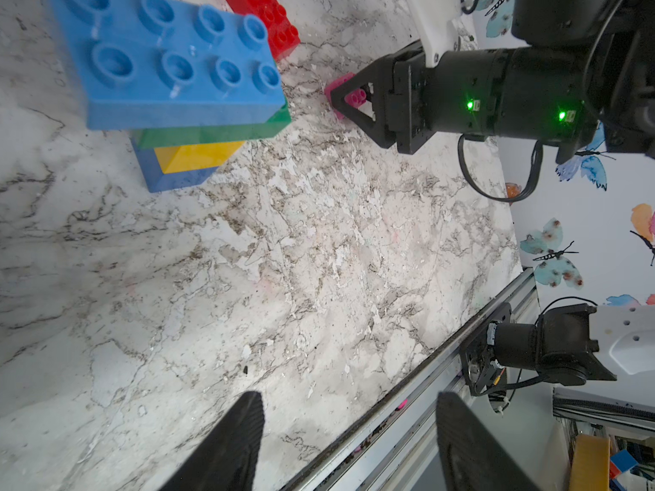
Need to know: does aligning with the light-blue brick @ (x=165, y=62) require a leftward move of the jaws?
yes
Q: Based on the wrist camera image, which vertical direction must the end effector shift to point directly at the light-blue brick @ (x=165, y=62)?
up
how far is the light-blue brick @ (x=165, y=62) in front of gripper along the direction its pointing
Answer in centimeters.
3.7 cm
